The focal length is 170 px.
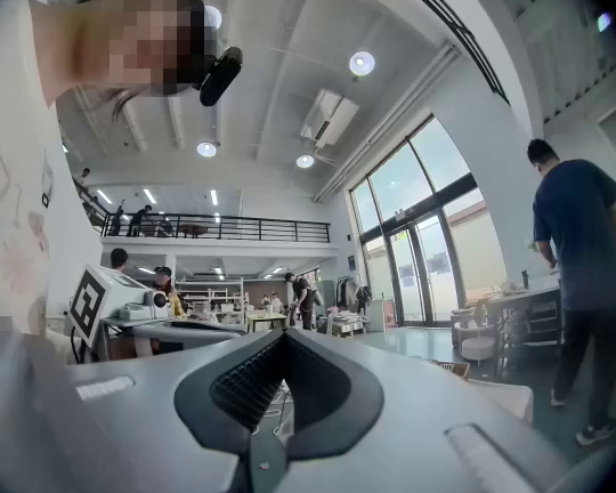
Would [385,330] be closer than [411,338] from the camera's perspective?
No

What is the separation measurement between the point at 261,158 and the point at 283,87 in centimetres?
251.0

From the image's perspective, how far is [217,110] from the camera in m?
3.418

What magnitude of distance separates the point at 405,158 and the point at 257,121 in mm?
4123

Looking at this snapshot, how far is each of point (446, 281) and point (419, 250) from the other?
35.61 inches

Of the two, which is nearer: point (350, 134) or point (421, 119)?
point (421, 119)

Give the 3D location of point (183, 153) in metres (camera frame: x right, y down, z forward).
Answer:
(-4.250, -3.272, 4.634)

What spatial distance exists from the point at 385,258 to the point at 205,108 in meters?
6.433

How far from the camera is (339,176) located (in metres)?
5.250

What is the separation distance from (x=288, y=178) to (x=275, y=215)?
1.500m

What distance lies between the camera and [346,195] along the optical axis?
18.533 feet

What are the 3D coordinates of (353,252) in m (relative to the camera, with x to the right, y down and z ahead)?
(1.383, 0.191, 5.244)

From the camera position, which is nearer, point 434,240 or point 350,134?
point 434,240

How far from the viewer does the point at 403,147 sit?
12.335 feet

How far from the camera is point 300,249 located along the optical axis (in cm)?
545.4

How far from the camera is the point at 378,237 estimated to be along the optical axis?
15.532 ft

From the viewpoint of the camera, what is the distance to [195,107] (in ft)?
11.037

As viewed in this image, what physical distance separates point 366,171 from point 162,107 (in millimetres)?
6148

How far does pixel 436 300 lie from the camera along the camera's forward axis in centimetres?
316.2

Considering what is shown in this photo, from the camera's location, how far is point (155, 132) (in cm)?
356.5

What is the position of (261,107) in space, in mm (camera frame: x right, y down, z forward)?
(-1164, -3778, 3822)
